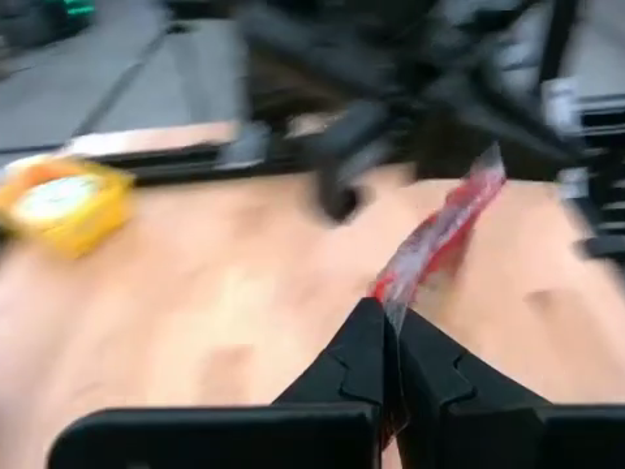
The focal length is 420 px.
[INFO] the spot at <617, 304> depth estimate: 15.0 inches
[INFO] distance the spot at <116, 313> to the spot at <617, 304>: 19.9 inches
[INFO] the spot at <500, 226> depth (from camera): 18.9 inches
[INFO] the spot at <552, 235> range from camera: 18.1 inches
[INFO] measured depth of the spot at <607, 57>: 102.1 inches
[INFO] the spot at <552, 235> to the spot at <509, 448> dist: 19.3 inches
[INFO] closer one (the spot at <509, 448>, the spot at <116, 313>): The spot at <509, 448>
